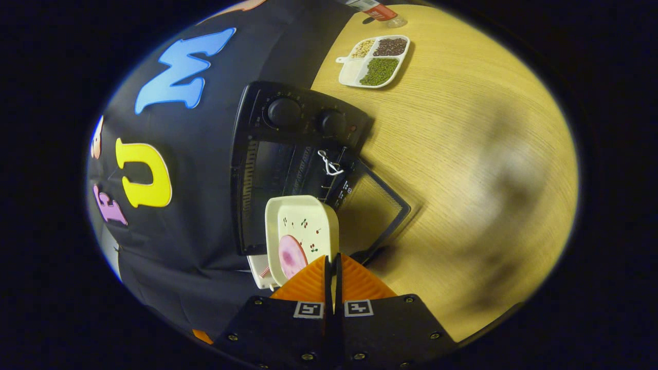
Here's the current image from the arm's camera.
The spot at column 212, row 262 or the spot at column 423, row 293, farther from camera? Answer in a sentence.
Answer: Of the spot at column 212, row 262 and the spot at column 423, row 293, the one with the larger depth is the spot at column 212, row 262.
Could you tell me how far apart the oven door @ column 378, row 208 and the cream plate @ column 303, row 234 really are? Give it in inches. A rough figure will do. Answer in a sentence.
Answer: As the crow flies, the oven door @ column 378, row 208 to the cream plate @ column 303, row 234 is 4 in.
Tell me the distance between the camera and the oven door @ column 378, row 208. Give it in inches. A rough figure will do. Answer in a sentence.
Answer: The oven door @ column 378, row 208 has a depth from the camera of 7 in.
